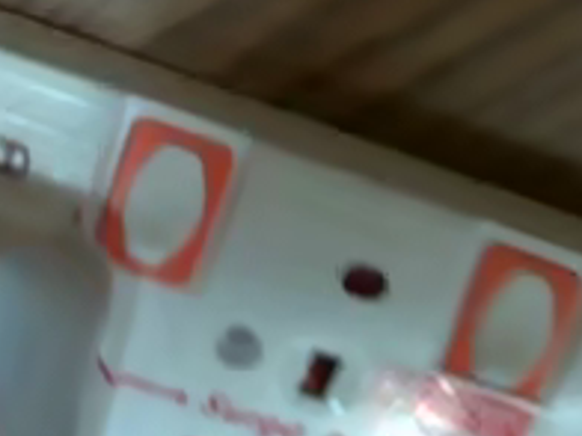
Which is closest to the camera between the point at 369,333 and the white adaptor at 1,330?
the white adaptor at 1,330
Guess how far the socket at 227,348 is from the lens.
14.3 centimetres
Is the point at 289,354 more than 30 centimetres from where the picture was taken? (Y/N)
N
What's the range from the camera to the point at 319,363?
14.4 centimetres
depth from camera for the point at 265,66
15.1 centimetres
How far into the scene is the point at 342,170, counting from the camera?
14.0 centimetres
